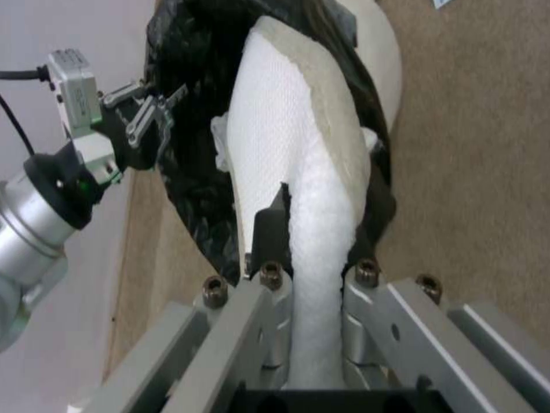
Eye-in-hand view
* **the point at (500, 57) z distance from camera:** 392 mm
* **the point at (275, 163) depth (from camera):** 137 mm
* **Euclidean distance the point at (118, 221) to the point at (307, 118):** 852 mm
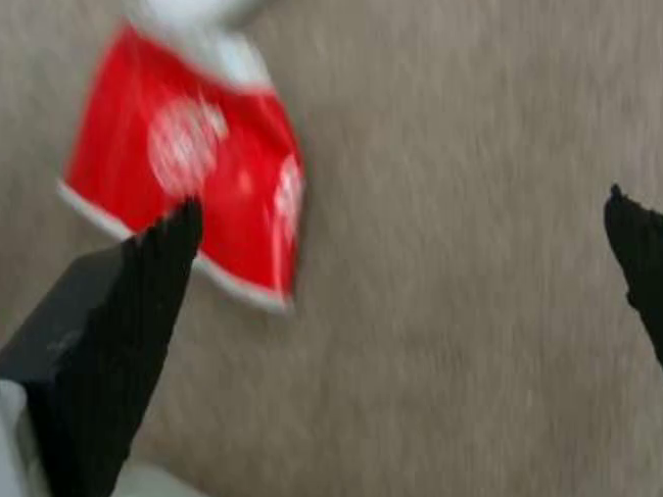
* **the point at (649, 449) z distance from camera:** 200 mm
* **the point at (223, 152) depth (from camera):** 272 mm
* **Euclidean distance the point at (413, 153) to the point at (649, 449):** 152 mm
